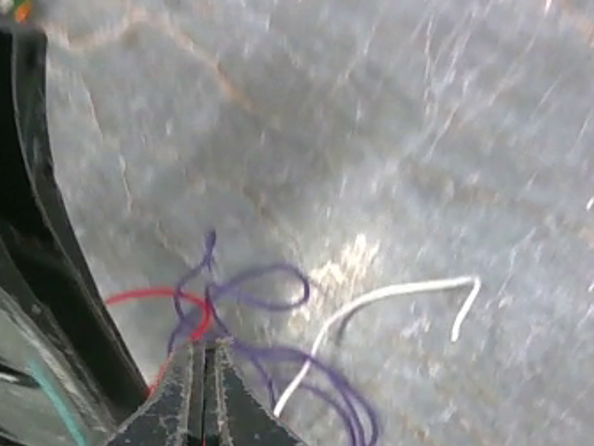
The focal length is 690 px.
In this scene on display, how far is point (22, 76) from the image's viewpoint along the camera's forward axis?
0.578 ft

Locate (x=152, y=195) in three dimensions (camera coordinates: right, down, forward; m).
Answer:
(-0.063, -0.012, 0.298)

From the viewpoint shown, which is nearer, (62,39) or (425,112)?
(425,112)

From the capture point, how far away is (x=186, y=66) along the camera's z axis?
30.7cm

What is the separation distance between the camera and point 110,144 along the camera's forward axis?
12.14 inches

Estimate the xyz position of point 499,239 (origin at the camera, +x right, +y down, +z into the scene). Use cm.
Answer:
(7.2, 0.7, 25.9)

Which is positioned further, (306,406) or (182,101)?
(182,101)

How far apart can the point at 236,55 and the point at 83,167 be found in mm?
84

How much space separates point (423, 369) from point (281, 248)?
0.233 ft

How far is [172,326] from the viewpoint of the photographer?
282 millimetres

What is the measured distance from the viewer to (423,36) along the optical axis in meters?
0.28

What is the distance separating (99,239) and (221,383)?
0.20m

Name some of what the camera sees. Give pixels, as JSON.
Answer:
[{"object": "cables", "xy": [273, 349]}]

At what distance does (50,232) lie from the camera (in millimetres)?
181

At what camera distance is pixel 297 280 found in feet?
0.90

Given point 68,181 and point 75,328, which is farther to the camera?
point 68,181

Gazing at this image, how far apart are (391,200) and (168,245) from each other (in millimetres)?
94

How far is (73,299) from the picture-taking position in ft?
0.59
